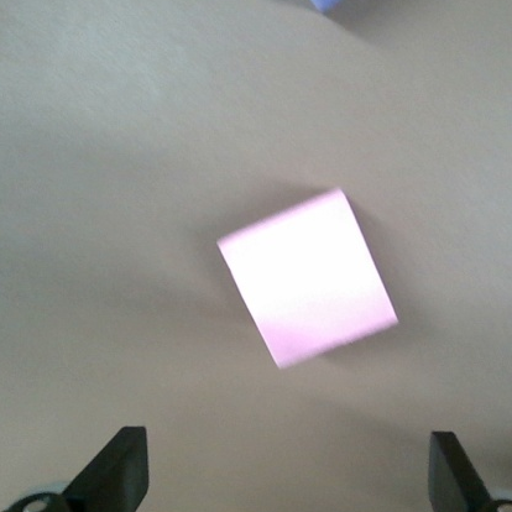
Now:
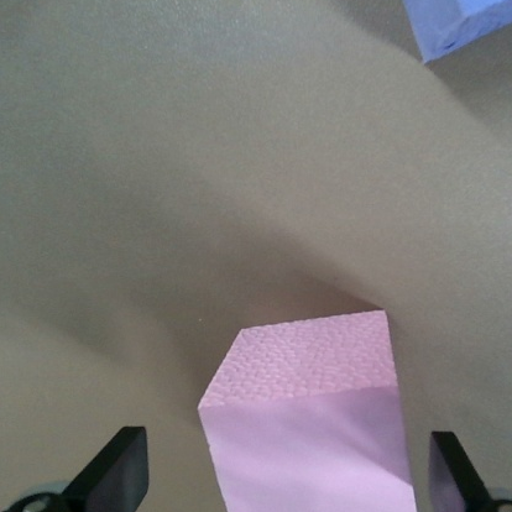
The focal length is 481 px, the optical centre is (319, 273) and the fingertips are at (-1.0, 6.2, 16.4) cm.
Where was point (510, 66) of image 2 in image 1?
[380, 2]
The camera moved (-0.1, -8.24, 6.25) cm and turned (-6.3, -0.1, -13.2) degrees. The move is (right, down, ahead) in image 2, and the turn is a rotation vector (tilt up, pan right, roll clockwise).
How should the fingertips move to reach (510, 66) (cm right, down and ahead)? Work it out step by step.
Same point in image 1: (380, 2)
Lens distortion: small
With the camera's turn undone = (380, 2) rotated by (6.3, 0.1, 13.2) degrees = (456, -49)
Parallax in y = -49 − 66 = -115 px
Pixels from centre = -49 − 273 = -322 px
Depth = (focal length × move down − pixels from centre × move ahead) ÷ parallax = (481 × (-8.24) − (-322) × 6.25) ÷ (-115) = (-3963.44 − (-2012.5)) ÷ (-115) = -1950.94 ÷ (-115) = 17.0 cm
Right of the camera = (x − centre x) × depth ÷ focal length = (510 − 319) × 17.0 ÷ 481 = 6.8 cm
Down from the camera = (y − centre y) × depth ÷ focal length = (66 − 273) × 17.0 ÷ 481 = -7.3 cm
Offset = (right, down, depth) − fingertips = (6.8, -7.3, 17.0) − (-1.0, 6.2, 16.4) = (7.8, -13.5, 0.6) cm
Between the fingers? no
